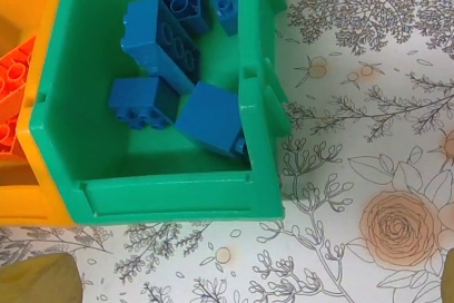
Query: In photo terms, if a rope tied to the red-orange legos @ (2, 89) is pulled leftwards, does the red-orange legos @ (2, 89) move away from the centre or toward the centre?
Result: away from the centre
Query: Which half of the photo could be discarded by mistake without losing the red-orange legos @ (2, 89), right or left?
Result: right
